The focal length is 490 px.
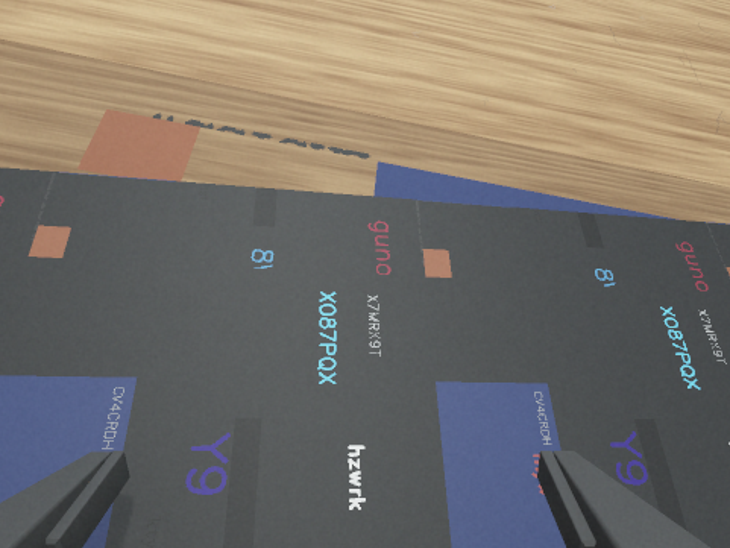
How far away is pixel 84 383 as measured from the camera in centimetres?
10.4

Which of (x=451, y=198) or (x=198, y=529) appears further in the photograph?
(x=451, y=198)

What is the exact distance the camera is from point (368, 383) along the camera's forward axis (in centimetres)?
11.4

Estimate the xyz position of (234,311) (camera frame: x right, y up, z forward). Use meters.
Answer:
(-0.031, -0.009, 0.117)

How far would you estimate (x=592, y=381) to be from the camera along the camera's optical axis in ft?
0.41

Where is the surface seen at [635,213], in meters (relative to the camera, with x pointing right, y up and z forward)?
(0.093, 0.021, 0.168)

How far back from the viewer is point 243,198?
0.434ft

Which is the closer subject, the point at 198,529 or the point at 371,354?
the point at 198,529

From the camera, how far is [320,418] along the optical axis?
0.11m

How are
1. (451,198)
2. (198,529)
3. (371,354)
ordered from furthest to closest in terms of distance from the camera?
(451,198)
(371,354)
(198,529)

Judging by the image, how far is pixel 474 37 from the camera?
0.20 m

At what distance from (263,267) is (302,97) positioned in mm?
74

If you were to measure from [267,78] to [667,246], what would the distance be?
14.0 centimetres

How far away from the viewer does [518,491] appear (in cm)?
10.8

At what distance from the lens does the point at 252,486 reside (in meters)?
0.10

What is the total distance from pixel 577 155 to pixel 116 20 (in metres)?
0.17

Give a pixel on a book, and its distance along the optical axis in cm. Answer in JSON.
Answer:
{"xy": [360, 369], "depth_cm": 11.5}

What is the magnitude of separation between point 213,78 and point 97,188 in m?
0.06
